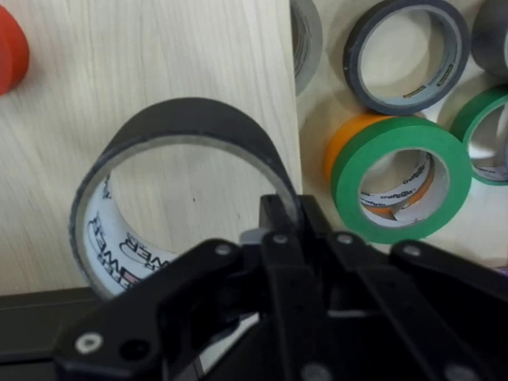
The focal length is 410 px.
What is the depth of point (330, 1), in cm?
33.6
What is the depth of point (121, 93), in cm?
22.1
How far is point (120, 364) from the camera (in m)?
0.084
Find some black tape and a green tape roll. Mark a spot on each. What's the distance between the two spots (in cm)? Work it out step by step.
Black tape: pixel (403, 105), depth ≈ 35.1 cm
Green tape roll: pixel (398, 134), depth ≈ 33.4 cm
Offset in the image plane ≈ 3.0 cm
Depth offset = 35.1 - 33.4 = 1.7 cm
Straight-line distance = √(offset in the image plane² + depth offset²) = √(3.0² + 1.7²) = 3.4 cm
